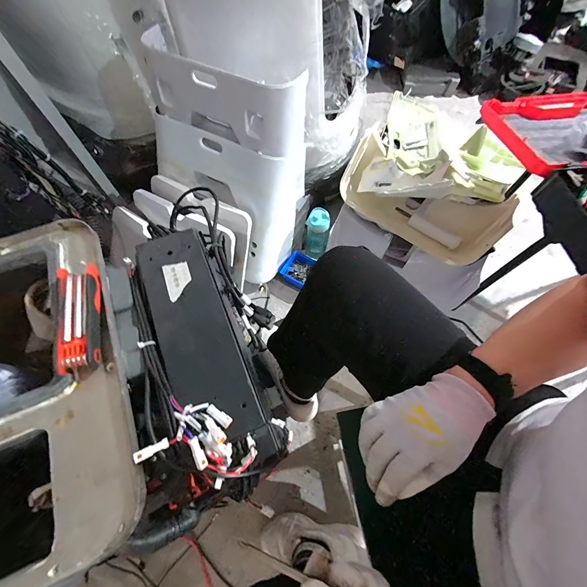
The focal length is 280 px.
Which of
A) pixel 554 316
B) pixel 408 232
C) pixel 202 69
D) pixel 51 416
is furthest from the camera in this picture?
pixel 408 232

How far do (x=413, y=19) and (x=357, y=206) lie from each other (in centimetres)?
108.5

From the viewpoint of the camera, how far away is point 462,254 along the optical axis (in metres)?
0.861

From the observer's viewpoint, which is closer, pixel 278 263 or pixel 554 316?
pixel 554 316

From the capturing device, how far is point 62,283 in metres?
0.310

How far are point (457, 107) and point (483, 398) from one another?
67.23 inches

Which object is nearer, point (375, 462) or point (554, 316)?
point (375, 462)

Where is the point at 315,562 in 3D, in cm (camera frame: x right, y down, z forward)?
(2.1, 25.5, 26.6)

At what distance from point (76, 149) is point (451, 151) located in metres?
1.229

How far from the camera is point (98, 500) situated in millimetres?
252

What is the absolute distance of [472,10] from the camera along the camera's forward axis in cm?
127.4

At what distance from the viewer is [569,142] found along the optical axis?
621 mm

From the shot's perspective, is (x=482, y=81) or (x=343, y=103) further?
(x=482, y=81)

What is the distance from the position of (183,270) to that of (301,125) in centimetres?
58.6

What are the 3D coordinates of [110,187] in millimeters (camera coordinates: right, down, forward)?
(-632, -368, 974)

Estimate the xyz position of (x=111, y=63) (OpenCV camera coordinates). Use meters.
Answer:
(-0.564, -0.714, 0.872)

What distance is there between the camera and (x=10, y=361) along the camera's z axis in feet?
1.809

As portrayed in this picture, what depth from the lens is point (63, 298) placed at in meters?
0.307

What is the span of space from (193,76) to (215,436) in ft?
2.497

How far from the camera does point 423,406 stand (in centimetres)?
29.0

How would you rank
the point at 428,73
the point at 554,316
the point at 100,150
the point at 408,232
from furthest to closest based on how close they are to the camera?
the point at 428,73
the point at 100,150
the point at 408,232
the point at 554,316

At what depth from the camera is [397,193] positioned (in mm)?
736

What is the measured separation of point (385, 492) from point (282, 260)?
2.505 feet
